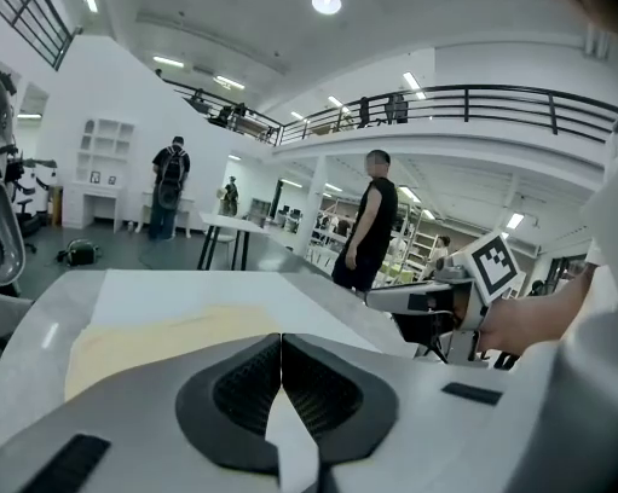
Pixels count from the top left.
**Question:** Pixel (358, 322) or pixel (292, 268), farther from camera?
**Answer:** pixel (292, 268)

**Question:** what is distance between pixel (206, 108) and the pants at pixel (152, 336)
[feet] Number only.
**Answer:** 20.4

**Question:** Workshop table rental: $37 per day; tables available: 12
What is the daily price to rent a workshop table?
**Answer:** $37 per day

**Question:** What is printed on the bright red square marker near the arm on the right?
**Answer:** The marker is black and white, with a blocky pattern.

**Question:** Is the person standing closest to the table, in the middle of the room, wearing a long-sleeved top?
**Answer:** No, that person's top is sleeveless.

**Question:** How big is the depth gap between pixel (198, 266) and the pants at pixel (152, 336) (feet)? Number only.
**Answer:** 5.7

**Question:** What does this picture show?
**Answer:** A gripper is held over a table with white and pale yellow material on it, in a large white room with people standing around and a railed upper level.

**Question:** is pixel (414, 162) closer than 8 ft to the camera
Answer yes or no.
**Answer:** No.

